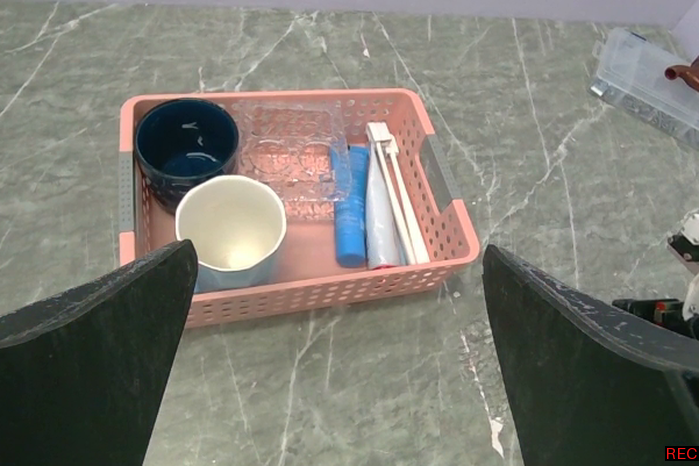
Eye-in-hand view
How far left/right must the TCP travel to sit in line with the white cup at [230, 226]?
3.8 inches to the left
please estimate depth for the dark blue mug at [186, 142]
19.1 inches
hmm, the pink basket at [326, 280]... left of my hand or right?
Left
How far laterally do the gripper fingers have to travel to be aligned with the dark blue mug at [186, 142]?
6.4 inches to the left
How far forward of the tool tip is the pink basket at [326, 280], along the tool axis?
4.7 inches
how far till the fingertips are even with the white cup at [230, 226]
6.0 inches
